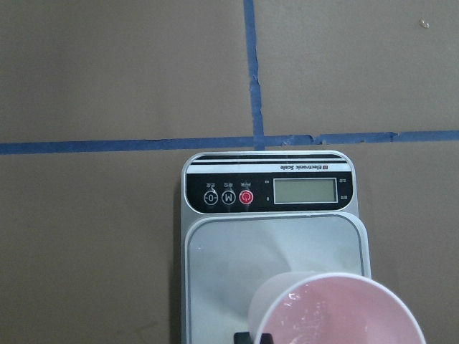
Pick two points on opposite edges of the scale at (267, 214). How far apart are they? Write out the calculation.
Physical size ≈ 14.7 cm
Opposite edges: (182, 248), (367, 246)
Size in the image = √((367 - 182)² + (248 - 246)²) = 185 px
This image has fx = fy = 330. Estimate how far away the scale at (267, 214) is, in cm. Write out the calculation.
Depth = focal length × physical size / size in the image = 330 × 14.7 / 185 = 26.2 cm
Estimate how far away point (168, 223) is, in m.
0.289
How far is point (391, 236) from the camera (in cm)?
30.5
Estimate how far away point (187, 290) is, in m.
0.252
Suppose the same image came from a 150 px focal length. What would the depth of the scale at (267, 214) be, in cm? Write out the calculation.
Depth = focal length × physical size / size in the image = 150 × 14.7 / 185 = 11.9 cm
